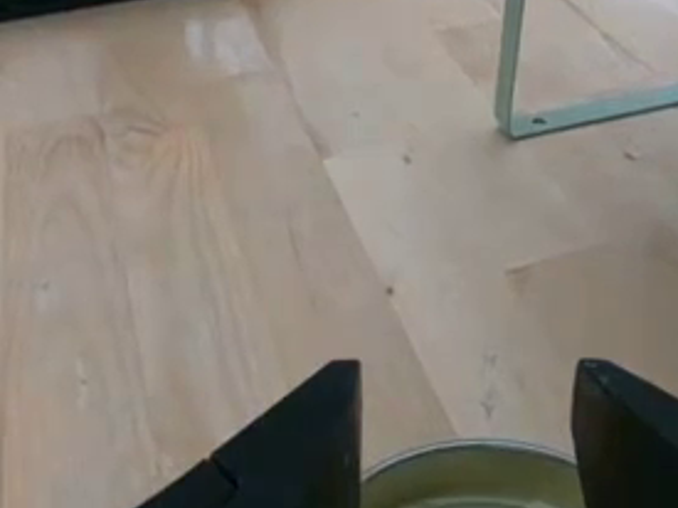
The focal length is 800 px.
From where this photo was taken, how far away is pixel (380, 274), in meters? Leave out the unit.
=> 0.310
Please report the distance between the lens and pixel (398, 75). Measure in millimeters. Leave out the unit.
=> 420
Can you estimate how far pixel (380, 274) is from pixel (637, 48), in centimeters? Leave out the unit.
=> 22.0
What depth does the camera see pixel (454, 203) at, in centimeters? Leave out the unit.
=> 33.9
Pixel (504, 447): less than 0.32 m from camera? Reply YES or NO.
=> YES
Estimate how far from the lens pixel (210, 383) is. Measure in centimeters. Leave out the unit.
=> 27.6
